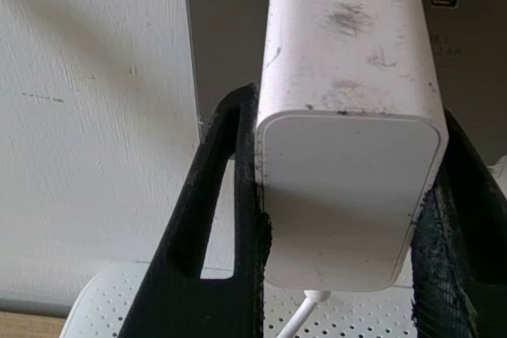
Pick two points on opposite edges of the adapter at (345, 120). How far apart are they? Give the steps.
True size ≈ 3.0 cm
Edge pixels: (253, 126), (443, 115)
Apparent size = √((443 - 253)² + (126 - 115)²) = 190 px
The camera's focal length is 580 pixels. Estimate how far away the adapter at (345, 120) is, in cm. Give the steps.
Depth = focal length × true size / apparent size = 580 × 3.0 / 190 = 9.2 cm
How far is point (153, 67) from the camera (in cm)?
18.4
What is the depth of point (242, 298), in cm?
7.8
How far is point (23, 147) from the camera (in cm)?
21.0
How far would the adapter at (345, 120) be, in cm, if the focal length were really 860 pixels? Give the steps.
Depth = focal length × true size / apparent size = 860 × 3.0 / 190 = 13.6 cm
